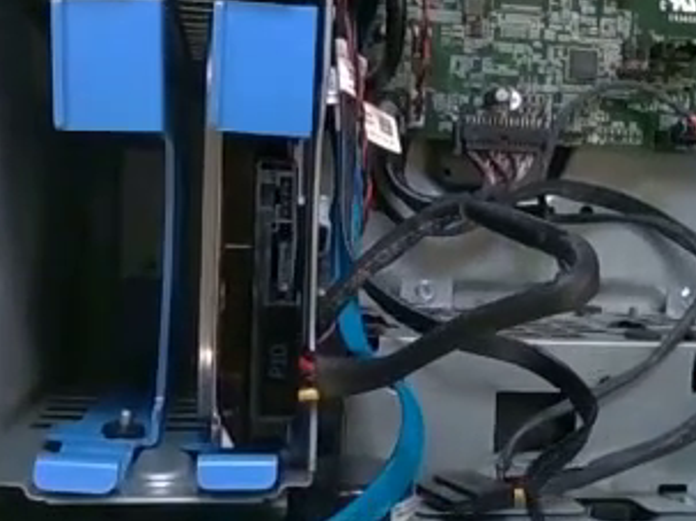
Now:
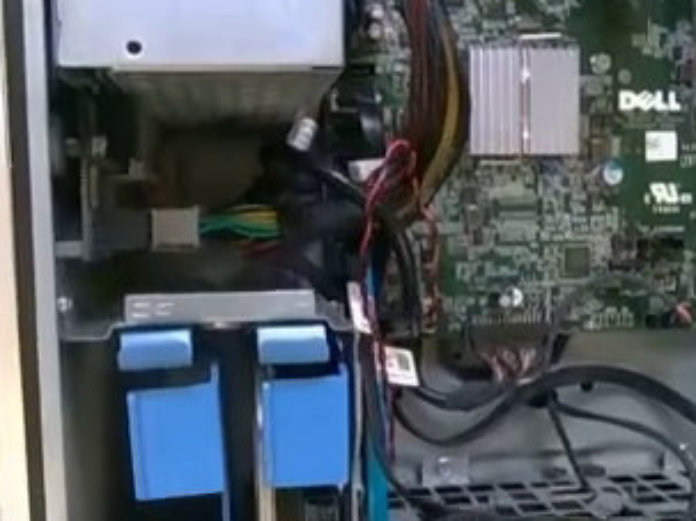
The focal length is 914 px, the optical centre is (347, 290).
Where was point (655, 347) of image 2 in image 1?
[662, 175]
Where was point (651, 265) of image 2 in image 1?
[663, 79]
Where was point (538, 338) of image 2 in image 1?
[537, 144]
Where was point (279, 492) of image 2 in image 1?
[227, 138]
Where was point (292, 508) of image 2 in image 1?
[242, 169]
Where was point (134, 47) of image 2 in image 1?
out of view
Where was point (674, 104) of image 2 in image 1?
out of view
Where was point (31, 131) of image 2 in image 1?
out of view
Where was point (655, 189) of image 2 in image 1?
out of view
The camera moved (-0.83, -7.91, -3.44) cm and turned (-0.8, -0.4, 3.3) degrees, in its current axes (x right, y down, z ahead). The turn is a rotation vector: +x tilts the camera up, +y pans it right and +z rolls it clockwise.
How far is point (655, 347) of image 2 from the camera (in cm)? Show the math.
Match in image 1: (662, 175)
Lens distortion: small
Corrected for the turn = (662, 175) rotated by (0.8, 0.4, -3.3) degrees = (662, 144)
Shift in y = 144 - 347 = -203 px
Pixels from centre = 144 - 290 = -146 px
Depth = (focal length * move down - pixels from centre * move ahead) / shift = (914 * (-7.91) - (-146) * (-3.44)) / (-203) = (-7229.74 - 502.24) / (-203) = -7731.98 / (-203) = 38.1 cm
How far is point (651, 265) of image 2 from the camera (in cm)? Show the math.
Match in image 1: (663, 79)
Lens distortion: small
Corrected for the turn = (663, 79) rotated by (0.8, 0.4, -3.3) degrees = (658, 47)
Shift in y = 47 - 265 = -218 px
Pixels from centre = 47 - 290 = -243 px
Depth = (focal length * move down - pixels from centre * move ahead) / shift = (914 * (-7.91) - (-243) * (-3.44)) / (-218) = (-7229.74 - 835.92) / (-218) = -8065.66 / (-218) = 37.0 cm
